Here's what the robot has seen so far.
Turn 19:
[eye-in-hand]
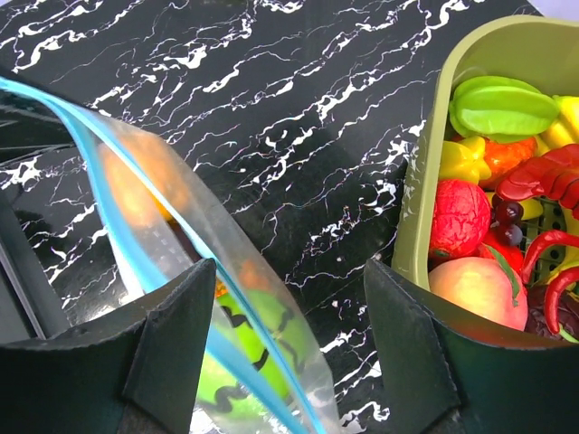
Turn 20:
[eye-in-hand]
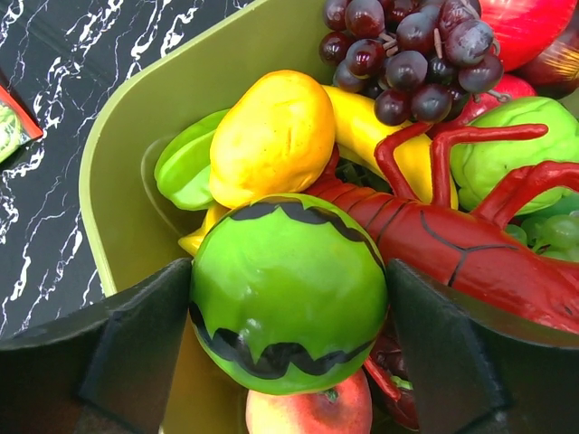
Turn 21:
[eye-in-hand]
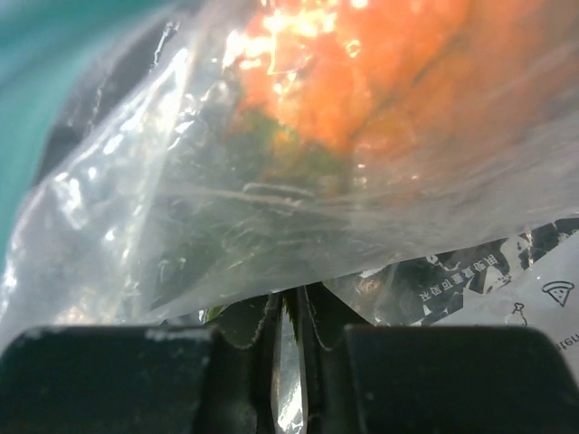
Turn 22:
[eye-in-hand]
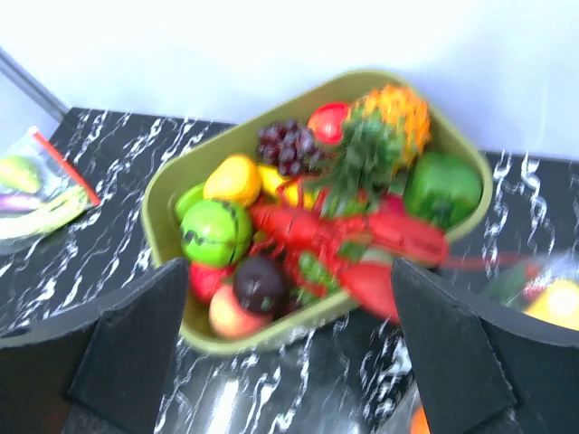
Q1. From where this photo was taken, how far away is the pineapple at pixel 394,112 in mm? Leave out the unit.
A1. 379

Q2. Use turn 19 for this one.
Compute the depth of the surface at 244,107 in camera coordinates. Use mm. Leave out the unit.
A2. 445

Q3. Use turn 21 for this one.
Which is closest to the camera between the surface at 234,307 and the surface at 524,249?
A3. surface at 234,307

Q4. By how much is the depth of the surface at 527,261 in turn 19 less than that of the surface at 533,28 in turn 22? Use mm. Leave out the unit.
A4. 122

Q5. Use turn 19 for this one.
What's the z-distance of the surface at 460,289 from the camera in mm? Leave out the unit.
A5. 245

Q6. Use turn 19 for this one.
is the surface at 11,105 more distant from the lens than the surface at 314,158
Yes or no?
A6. No.

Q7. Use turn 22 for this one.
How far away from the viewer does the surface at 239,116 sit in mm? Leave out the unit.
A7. 696

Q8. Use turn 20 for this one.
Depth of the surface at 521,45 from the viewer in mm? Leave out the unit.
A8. 203

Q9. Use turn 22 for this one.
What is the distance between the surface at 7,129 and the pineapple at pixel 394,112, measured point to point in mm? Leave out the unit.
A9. 843

